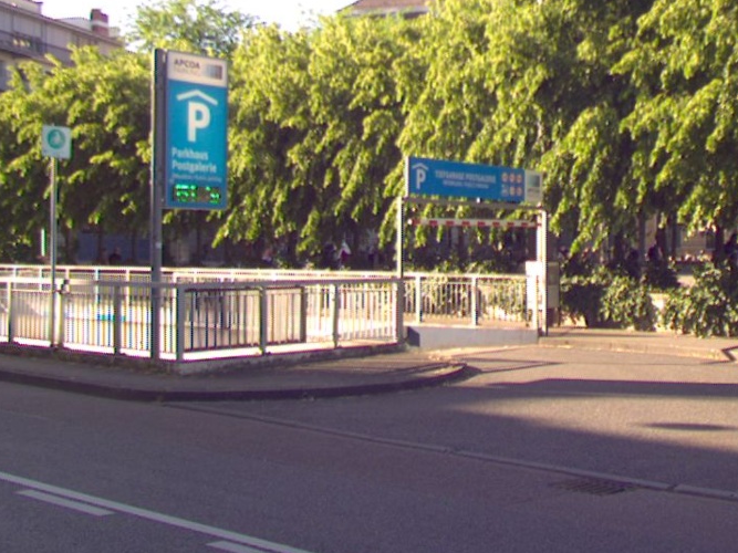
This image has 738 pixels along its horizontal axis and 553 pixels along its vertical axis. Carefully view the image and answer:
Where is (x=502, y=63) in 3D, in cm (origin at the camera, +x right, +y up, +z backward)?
(246, 379, -1987)

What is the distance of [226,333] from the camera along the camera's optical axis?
46.2 ft

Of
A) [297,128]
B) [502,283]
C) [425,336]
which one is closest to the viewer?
[425,336]

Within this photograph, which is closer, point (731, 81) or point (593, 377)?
point (593, 377)

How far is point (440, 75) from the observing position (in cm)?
2333

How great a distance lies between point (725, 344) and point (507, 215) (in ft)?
20.4

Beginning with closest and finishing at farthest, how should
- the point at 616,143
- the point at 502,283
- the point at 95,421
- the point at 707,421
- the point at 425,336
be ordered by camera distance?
the point at 707,421 < the point at 95,421 < the point at 616,143 < the point at 425,336 < the point at 502,283

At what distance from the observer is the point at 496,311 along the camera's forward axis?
77.6 feet

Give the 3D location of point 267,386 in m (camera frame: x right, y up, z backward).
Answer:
(-1.11, -1.19, -12.52)

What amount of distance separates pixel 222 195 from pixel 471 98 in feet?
27.7

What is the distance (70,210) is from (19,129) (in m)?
3.46

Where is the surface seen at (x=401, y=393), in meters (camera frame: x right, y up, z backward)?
(0.39, -1.28, -12.63)

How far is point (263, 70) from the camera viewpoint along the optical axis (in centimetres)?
2936

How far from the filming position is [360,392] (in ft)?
40.5

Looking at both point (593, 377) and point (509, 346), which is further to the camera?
point (509, 346)

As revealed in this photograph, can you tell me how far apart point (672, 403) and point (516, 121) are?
9962 mm

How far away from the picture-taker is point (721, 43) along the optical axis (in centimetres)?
1653

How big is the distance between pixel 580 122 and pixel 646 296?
3.54 meters

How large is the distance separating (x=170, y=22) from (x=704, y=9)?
37.5 m

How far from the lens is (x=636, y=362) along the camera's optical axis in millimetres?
15802

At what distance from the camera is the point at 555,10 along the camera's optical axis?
2016 centimetres

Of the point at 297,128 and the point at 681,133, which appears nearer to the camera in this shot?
the point at 681,133

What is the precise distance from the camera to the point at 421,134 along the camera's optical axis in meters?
23.8
